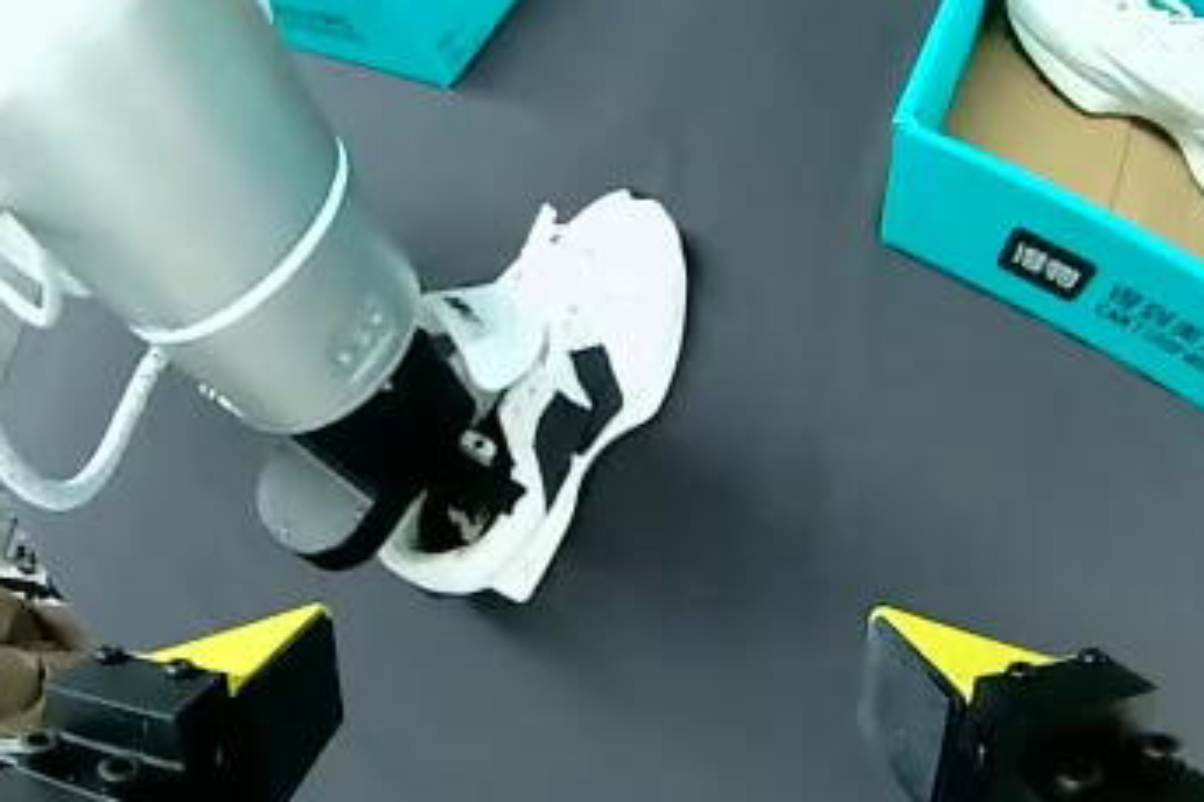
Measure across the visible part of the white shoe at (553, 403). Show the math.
Real size ≈ 27.2 cm
Edge pixels: (472, 593), (641, 201)
Size in the image = √((641 - 472)² + (593 - 201)²) = 427 px
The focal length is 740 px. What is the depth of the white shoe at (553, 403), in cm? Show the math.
Distance from the camera = focal length · real size / size in the image = 740 · 27.2 / 427 = 47.1 cm
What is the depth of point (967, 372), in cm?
43.8
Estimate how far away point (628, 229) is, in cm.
47.7
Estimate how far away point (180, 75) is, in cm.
15.6
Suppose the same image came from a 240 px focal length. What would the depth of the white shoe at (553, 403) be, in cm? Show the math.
Distance from the camera = focal length · real size / size in the image = 240 · 27.2 / 427 = 15.3 cm
